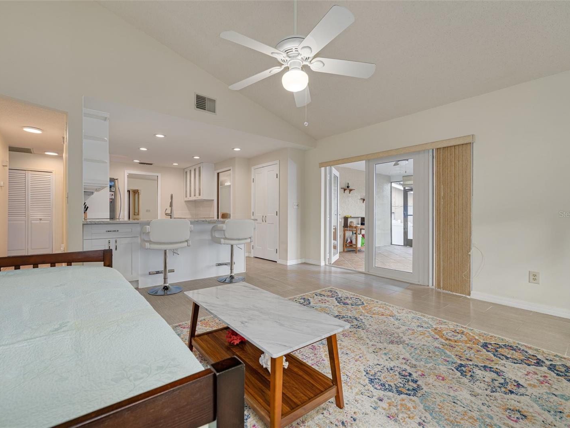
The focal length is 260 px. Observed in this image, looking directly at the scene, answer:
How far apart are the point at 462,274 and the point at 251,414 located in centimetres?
320

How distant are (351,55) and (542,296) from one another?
132 inches

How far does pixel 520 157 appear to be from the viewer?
304cm

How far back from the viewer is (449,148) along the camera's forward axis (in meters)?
3.57

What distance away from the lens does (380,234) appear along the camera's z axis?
14.5 feet

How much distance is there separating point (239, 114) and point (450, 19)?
2.80 m

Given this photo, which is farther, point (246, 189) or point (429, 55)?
point (246, 189)

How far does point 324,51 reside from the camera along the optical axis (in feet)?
10.1

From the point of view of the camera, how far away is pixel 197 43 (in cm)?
328

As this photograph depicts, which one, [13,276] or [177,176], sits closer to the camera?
[13,276]

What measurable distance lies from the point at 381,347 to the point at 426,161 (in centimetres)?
280

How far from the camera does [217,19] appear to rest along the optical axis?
2908 mm

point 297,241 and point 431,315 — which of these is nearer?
point 431,315

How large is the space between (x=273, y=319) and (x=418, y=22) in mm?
3000

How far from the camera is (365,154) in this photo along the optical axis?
4444 millimetres

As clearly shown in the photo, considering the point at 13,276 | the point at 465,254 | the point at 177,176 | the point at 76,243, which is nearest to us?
the point at 13,276

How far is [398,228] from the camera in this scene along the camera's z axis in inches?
169

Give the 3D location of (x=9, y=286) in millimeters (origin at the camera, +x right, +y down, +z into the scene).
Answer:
(-1380, 364, 1252)

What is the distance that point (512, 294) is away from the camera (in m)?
3.09

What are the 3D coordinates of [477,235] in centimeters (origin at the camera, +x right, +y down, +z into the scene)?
(235, 27, 333)

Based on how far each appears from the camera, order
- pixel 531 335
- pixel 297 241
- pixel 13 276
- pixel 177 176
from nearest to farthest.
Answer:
pixel 13 276 → pixel 531 335 → pixel 297 241 → pixel 177 176

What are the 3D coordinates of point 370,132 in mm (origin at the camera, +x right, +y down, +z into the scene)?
(1393, -1339, 4400)

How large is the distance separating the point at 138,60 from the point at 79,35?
0.59m
